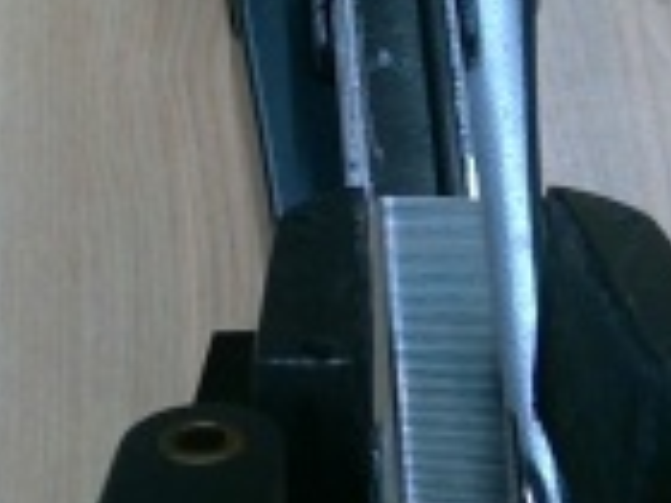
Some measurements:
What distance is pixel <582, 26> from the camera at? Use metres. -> approx. 0.183 m
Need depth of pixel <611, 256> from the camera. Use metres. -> approx. 0.087 m
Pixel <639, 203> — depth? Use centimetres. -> approx. 17.4 cm
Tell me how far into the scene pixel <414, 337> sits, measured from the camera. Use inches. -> approx. 4.7 in
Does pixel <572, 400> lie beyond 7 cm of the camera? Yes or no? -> yes
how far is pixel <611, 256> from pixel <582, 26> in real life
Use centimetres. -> approx. 10.6 cm
